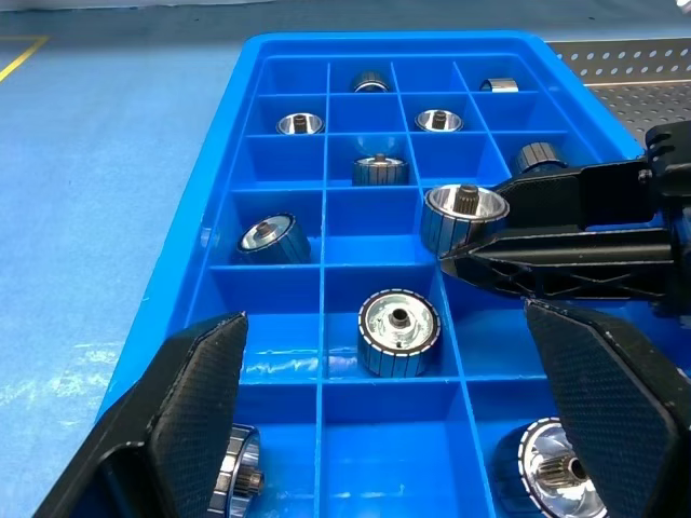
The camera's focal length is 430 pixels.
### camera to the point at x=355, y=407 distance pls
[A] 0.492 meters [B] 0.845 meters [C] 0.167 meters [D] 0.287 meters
C

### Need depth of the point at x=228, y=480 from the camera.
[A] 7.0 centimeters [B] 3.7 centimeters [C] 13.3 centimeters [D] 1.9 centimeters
C

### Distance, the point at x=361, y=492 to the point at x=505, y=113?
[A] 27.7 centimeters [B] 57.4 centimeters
A

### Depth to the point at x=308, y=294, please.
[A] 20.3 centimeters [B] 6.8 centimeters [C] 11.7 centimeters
A

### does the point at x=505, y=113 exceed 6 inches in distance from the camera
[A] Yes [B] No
A

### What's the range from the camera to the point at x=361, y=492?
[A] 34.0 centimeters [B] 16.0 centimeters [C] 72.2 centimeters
B

